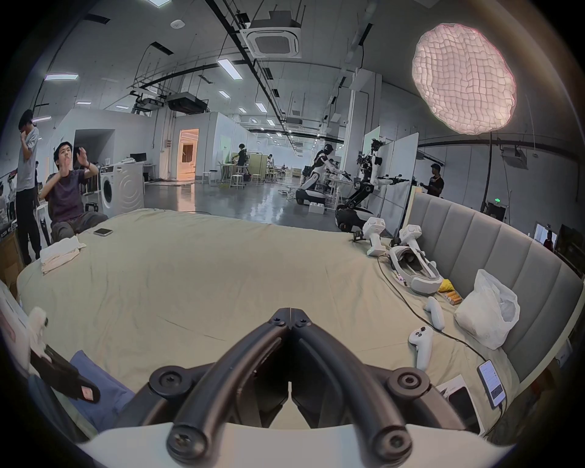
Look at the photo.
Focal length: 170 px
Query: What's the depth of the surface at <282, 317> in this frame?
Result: Estimated at 93 mm.
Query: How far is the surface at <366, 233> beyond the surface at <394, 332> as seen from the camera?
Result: The surface at <366, 233> sits 499 mm further back.
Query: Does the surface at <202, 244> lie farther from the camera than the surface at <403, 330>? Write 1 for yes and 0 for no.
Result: 1
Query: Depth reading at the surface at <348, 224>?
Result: I'd estimate 2527 mm.
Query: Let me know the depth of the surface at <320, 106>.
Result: Depth: 6102 mm.
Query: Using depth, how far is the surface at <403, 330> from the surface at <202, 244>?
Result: That's roughly 766 mm.
